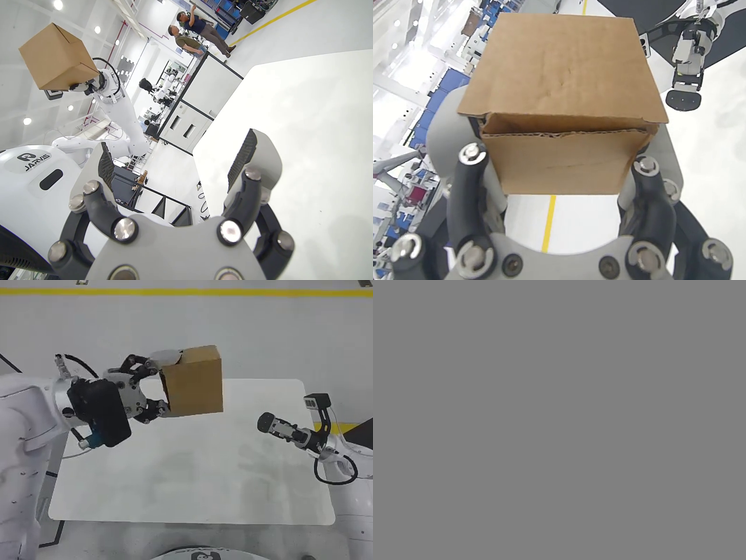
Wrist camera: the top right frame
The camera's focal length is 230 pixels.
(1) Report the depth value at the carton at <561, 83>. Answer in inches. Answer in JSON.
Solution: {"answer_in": 4.0}
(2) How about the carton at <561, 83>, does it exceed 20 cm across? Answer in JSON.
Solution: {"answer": false}
